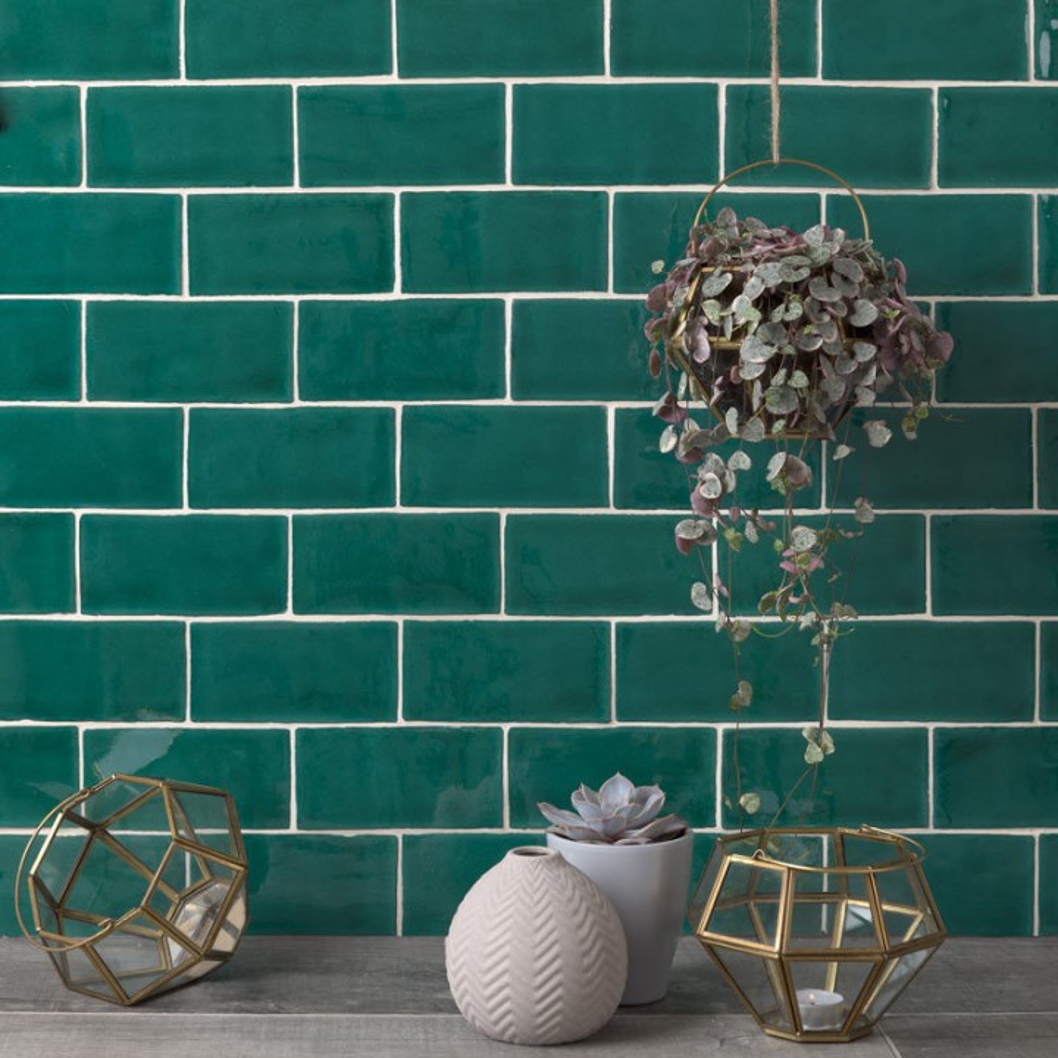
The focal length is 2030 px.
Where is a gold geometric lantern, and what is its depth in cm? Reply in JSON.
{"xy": [817, 926], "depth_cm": 130.2}
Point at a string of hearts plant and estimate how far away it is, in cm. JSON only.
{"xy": [792, 407], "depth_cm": 137.2}
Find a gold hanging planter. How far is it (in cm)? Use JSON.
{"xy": [736, 337], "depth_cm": 138.2}
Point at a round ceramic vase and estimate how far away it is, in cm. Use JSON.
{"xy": [535, 951], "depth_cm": 129.1}
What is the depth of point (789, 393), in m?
1.37
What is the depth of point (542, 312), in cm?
150.9
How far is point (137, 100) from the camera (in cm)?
150.9
